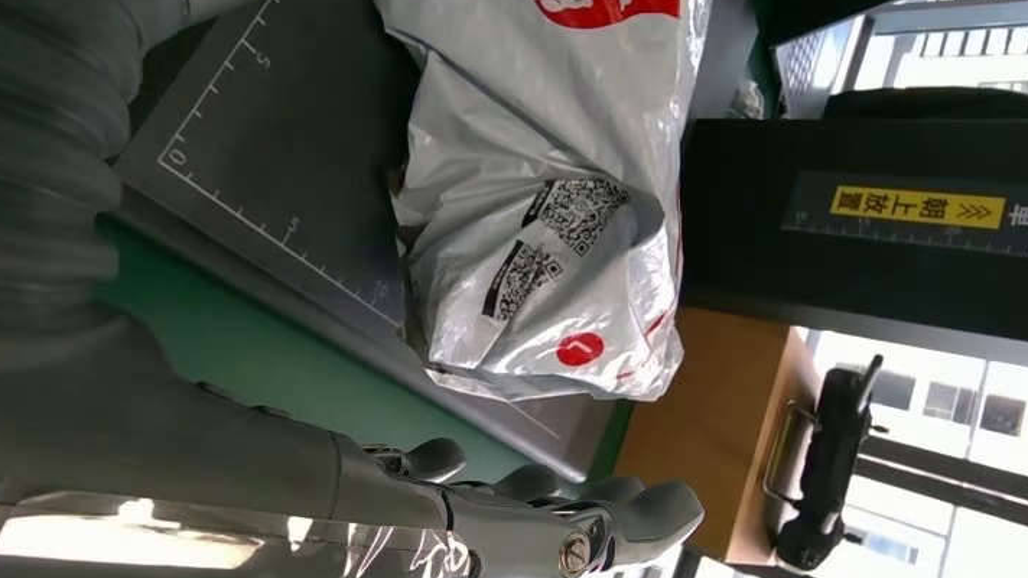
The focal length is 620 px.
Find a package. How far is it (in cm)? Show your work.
Pixel: (555, 48)
Endpoints: (404, 184), (676, 184)
Span in the image = 676 - 404 = 272 px
Actual span ≈ 9.5 cm
Distance = focal length × actual span / span in the image = 620 × 9.5 / 272 = 21.7 cm
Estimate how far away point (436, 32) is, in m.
0.202
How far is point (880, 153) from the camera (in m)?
0.376
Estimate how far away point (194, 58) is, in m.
0.171
